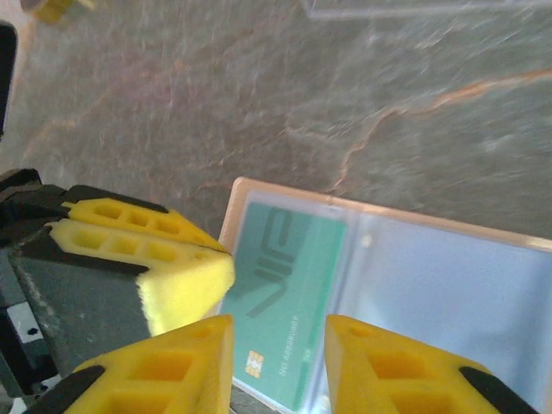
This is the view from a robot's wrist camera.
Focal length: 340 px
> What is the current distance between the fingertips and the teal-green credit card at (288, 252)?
Roughly 0.077 m.
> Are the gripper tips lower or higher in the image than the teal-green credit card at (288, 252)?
Lower.
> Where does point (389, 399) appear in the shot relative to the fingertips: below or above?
Below.
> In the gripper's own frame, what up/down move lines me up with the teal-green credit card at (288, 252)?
0.024 m down.
